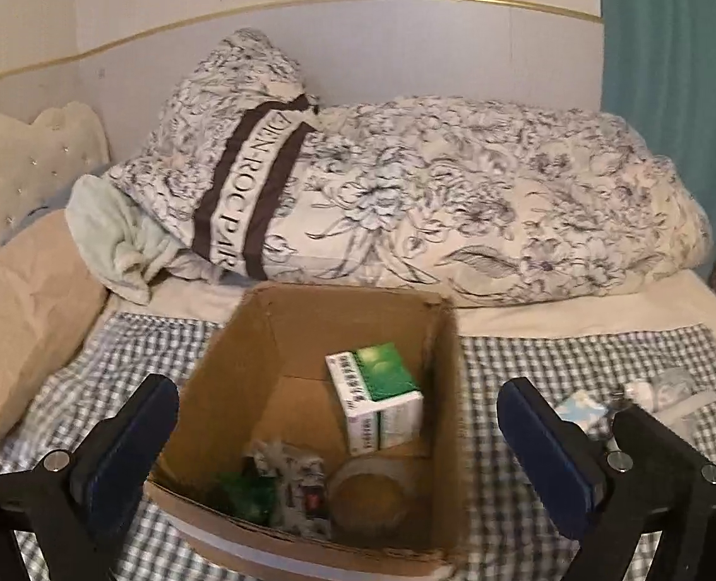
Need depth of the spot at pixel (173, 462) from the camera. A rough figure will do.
about 27 centimetres
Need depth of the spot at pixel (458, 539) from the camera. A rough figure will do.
about 19 centimetres
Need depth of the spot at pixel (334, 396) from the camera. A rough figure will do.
about 47 centimetres
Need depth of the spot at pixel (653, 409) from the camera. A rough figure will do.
about 38 centimetres
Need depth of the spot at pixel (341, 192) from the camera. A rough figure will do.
about 58 centimetres
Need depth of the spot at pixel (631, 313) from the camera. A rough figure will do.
about 56 centimetres
